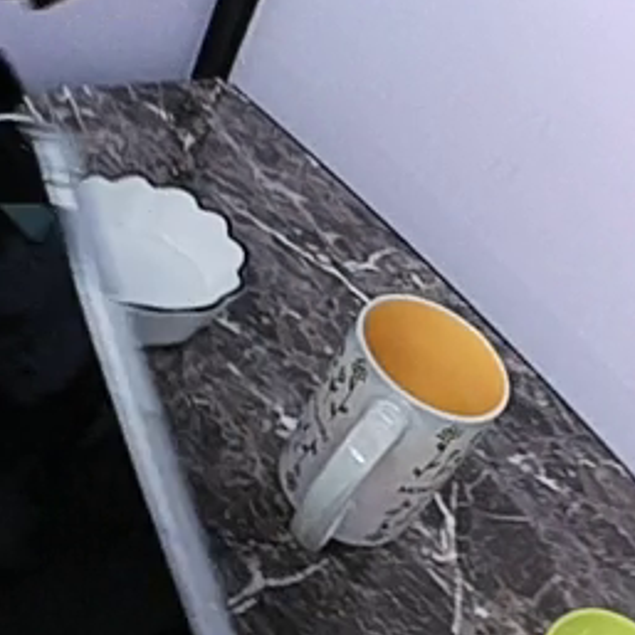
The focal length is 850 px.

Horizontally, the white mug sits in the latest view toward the right.
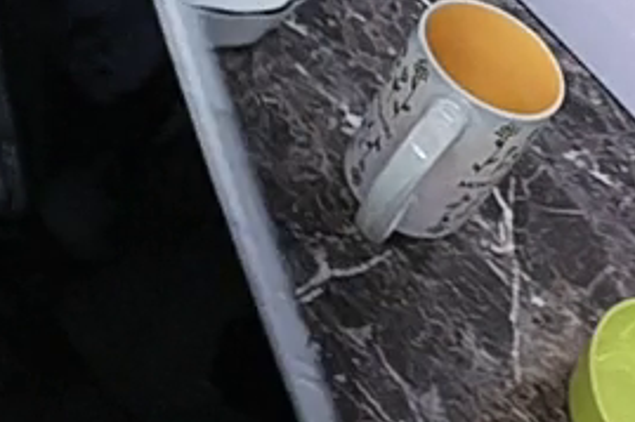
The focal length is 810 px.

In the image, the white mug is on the right.
